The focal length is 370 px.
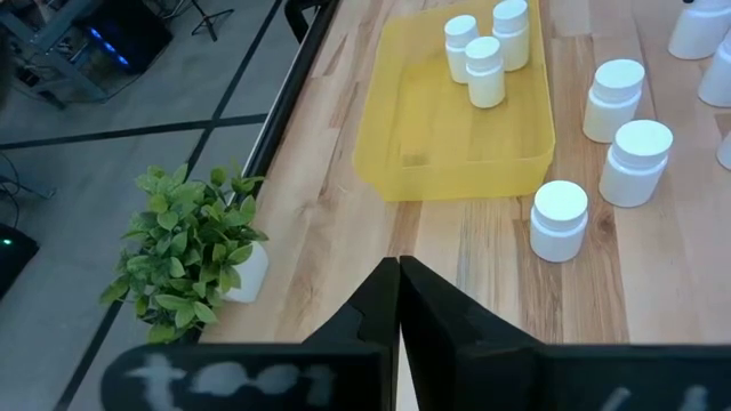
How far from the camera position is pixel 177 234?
31.9 centimetres

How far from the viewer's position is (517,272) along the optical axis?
1.066ft

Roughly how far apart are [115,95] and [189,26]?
77.2cm

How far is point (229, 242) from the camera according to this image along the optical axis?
33.3cm

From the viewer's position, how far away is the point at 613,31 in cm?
43.0

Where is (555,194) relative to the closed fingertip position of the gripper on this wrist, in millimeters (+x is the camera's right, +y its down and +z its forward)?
(130, -30, 165)

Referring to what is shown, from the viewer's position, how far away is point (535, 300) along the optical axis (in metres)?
0.308

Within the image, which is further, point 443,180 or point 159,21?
point 159,21

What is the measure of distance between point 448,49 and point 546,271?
0.280 m

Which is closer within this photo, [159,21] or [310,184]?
[310,184]

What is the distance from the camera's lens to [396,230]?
0.390m

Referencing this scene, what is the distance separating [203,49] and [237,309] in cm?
269.1

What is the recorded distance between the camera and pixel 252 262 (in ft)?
1.258

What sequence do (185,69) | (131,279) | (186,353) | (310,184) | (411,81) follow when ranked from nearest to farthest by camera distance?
(186,353) < (131,279) < (310,184) < (411,81) < (185,69)

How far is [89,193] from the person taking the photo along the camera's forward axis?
6.830 feet

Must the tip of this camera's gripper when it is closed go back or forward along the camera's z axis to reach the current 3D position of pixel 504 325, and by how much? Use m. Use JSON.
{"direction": "back", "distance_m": 0.046}

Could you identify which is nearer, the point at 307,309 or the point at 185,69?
the point at 307,309

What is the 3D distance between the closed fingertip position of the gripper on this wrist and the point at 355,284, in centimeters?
27.0

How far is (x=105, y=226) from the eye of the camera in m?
1.865

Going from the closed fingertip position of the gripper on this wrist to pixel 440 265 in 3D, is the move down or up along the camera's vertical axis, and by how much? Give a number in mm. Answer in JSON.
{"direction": "down", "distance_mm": 35}

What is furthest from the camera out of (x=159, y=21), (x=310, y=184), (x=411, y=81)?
(x=159, y=21)

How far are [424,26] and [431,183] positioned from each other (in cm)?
24.1

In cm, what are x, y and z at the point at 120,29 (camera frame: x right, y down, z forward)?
(-167.2, -121.4, 246.5)

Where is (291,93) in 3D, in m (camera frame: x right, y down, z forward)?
(-0.118, -0.179, 0.571)

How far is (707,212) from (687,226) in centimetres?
2.0

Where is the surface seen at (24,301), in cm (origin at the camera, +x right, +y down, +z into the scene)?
(-165.9, 44.9, 176.6)

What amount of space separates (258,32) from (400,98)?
7.626 feet
